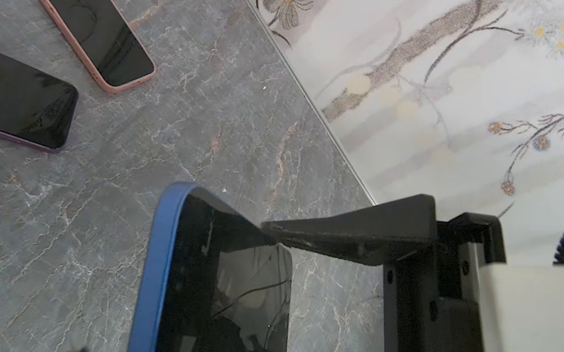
Estimate depth: pixel (429,323). [cm] Round it. Answer in JSON.
Answer: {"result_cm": 17}
How far from pixel (132,350) is pixel (183,280) (cm)? Round it. Answer in JSON.
Answer: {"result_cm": 2}
What's the depth of pixel (505,110) in this frame (cm)? Round it. Answer in JSON.
Answer: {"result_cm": 60}
Pick the nearer of the blue phone near (200,337) and pixel (70,236). Answer in JSON.
Answer: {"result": "blue phone near (200,337)"}
From where the camera is, is pixel (150,304) the more distant one compared to pixel (489,101)? Answer in JSON.
Answer: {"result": false}
depth from camera for pixel (132,350)
[cm] Round it. Answer in JSON.
Answer: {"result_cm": 8}
How far is pixel (183,280) from where the picture was taken (cm)? Round it. Answer in JSON.
Answer: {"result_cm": 10}
